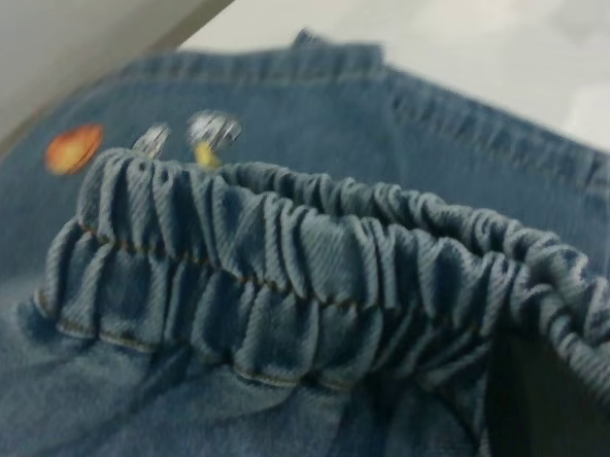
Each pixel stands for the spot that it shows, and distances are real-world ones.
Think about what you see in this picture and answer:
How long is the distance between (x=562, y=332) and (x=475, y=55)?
0.266m

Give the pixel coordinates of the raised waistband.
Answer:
[293, 276]

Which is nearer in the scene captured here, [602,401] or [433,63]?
[602,401]

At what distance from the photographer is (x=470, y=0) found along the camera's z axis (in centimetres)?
36.0

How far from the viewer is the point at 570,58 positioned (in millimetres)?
349

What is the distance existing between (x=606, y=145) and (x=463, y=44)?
0.307 ft

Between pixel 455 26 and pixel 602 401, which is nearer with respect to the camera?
pixel 602 401

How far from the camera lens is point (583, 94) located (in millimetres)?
342

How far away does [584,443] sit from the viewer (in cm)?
8.6

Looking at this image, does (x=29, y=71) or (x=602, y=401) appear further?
(x=29, y=71)

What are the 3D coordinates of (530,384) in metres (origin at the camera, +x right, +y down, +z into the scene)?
(0.037, 0.025, 0.103)

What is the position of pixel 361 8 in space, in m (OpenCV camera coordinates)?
(0.031, -0.123, 0.354)

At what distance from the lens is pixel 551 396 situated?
99 mm

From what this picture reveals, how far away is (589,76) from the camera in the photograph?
0.346 metres

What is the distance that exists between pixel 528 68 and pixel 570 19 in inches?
1.69

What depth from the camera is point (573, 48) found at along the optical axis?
0.351 m

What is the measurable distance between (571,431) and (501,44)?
30.1cm

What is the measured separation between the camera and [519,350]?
0.115 metres
